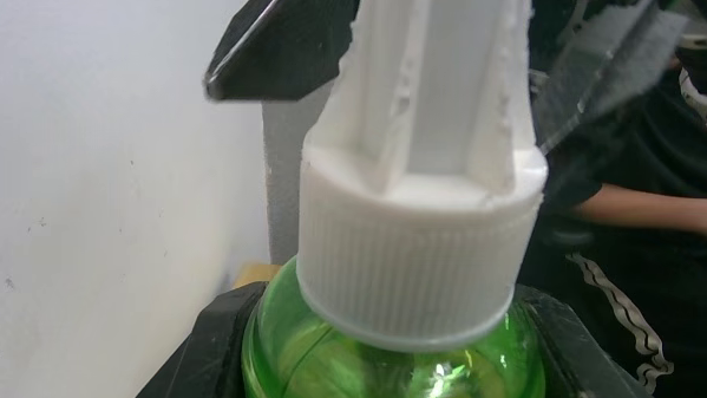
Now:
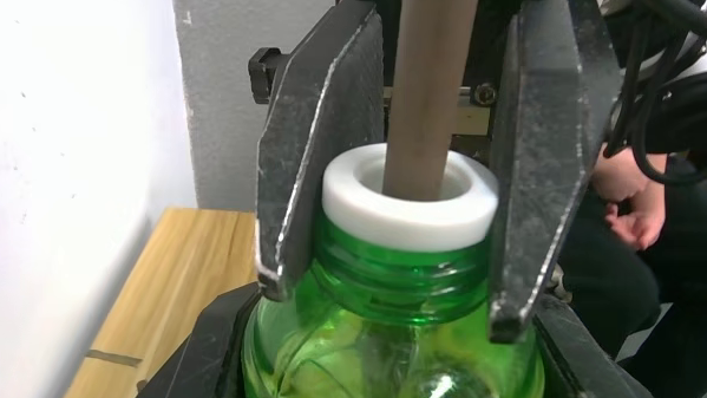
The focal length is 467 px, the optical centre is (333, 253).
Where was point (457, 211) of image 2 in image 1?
moved
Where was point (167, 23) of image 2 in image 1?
hidden
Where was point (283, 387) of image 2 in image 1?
moved
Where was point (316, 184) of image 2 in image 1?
moved
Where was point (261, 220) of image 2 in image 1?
moved
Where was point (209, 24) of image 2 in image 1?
hidden
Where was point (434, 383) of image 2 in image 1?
moved
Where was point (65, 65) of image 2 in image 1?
[165, 133]
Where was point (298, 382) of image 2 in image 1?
moved
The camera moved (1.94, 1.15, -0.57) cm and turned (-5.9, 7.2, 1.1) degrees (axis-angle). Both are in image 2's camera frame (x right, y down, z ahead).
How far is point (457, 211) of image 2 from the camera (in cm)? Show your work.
In image 1: it moved, so can't triangulate
Depth by eye ≈ 5.5 cm
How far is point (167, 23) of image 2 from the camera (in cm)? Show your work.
In image 1: hidden, so can't triangulate
Depth by eye ≈ 54.3 cm
